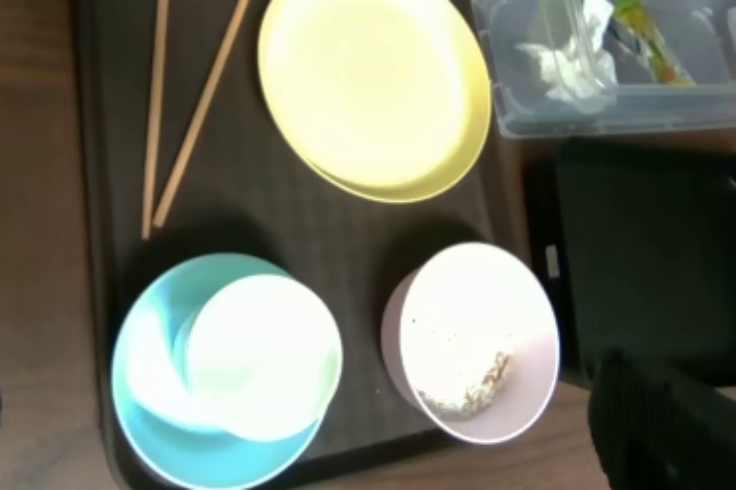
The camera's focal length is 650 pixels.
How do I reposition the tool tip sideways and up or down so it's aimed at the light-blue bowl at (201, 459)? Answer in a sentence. Aligning the claw with the light-blue bowl at (201, 459) in the gripper frame takes 0.047 metres left and 0.229 metres down.
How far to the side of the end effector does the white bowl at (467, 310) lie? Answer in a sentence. To line the gripper up with the white bowl at (467, 310), it needs to move 0.121 metres right.
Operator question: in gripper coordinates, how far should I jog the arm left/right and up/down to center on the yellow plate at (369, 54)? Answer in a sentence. To center the yellow plate at (369, 54) on the tool axis, the gripper moves 0.060 metres right and 0.075 metres down.
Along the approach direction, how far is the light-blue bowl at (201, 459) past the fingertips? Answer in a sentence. The approach-axis offset between the TCP and the light-blue bowl at (201, 459) is 0.167 metres.
